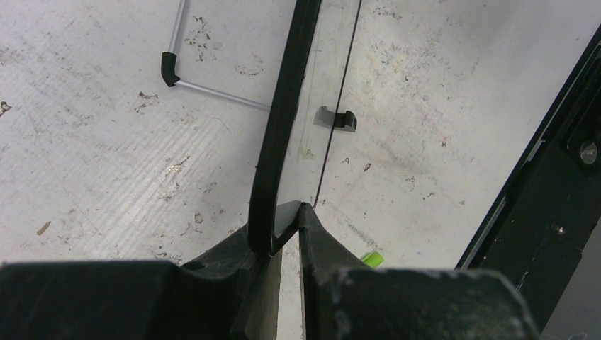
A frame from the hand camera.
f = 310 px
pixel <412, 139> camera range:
12.5 inches
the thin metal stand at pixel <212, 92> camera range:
10.2 inches
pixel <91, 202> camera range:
9.3 inches
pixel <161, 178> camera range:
9.8 inches
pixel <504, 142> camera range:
13.9 inches
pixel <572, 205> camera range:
15.1 inches
